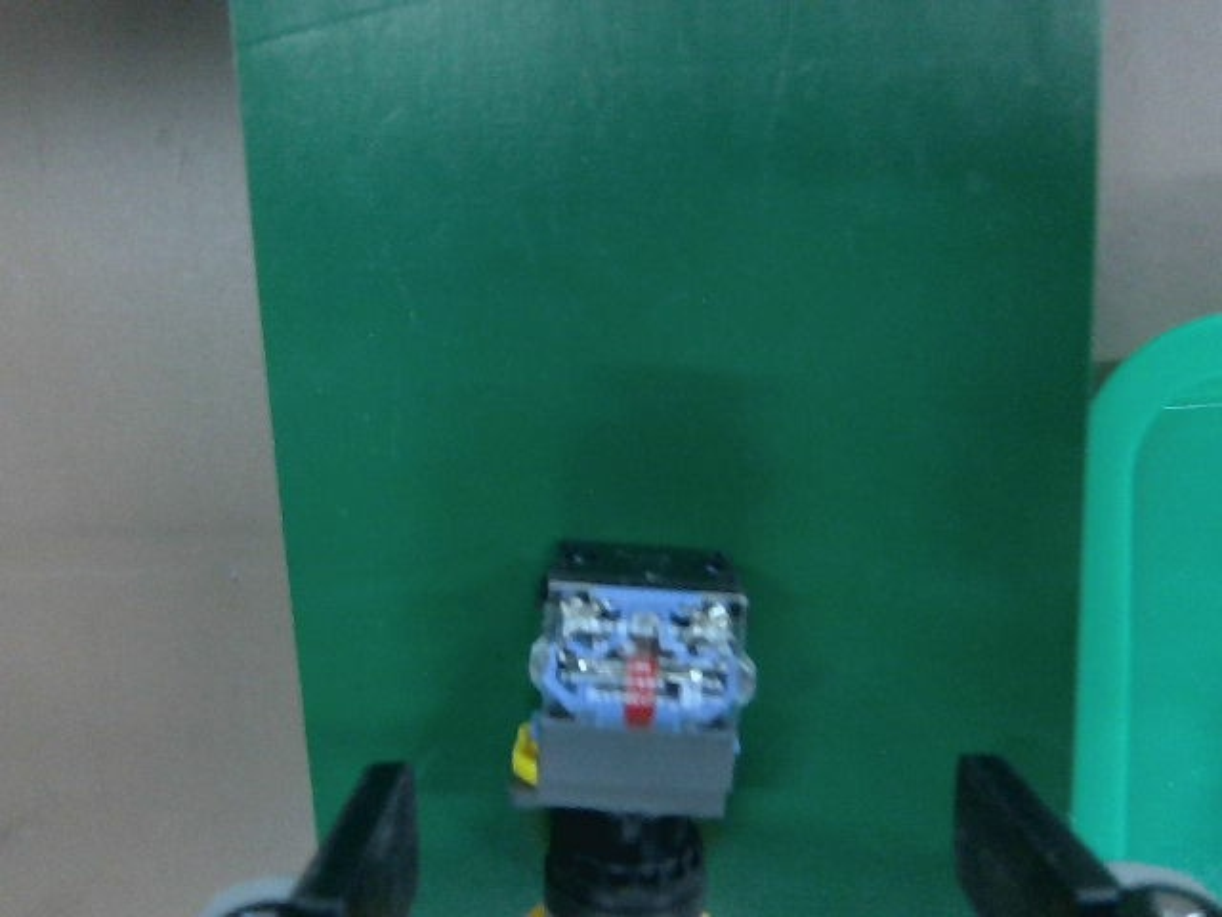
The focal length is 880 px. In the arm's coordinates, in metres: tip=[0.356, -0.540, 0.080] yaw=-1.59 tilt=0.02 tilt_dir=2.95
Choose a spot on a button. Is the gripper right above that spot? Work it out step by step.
Button: pixel (638, 696)
Spot straight below the gripper: (682, 784)
Error right in the picture ≈ -0.007 m
Error up in the picture ≈ 0.022 m
Picture right, in the arm's axes = (cos(yaw), sin(yaw)) = (cos(-1.59), sin(-1.59)) = (-0.019, -1.000)
Picture up, in the arm's axes = (-sin(yaw), cos(yaw)) = (1.000, -0.019)
Move = error right × picture right + error up × picture up = -0.007 × (-0.019, -1.000) + 0.022 × (1.000, -0.019) = (0.022, 0.007) m
Goal = tip + move = (0.356, -0.540) + (0.022, 0.007) = (0.378, -0.533) m
Length of the move = √(0.022² + 0.007²) = 0.023 m
Lined up (within 0.02 m)? 0.023 ≥ 0.02, so no
